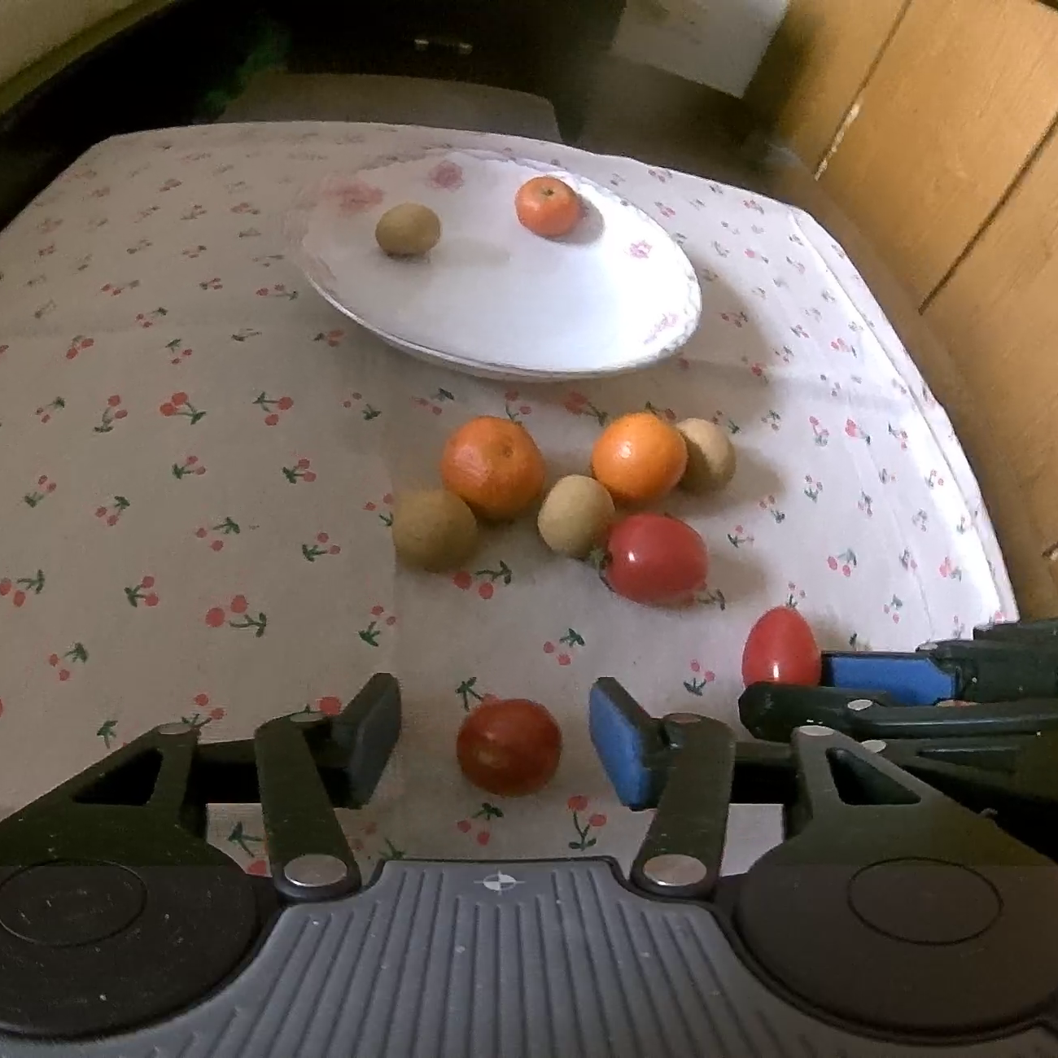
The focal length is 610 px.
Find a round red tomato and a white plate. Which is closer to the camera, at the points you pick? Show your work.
Round red tomato: at (656, 563), depth ≈ 19.0 cm
White plate: at (606, 299), depth ≈ 27.8 cm
Compare the depths: 19.0 < 27.8
Answer: round red tomato
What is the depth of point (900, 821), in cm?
6.0
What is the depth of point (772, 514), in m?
0.243
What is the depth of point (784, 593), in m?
0.225
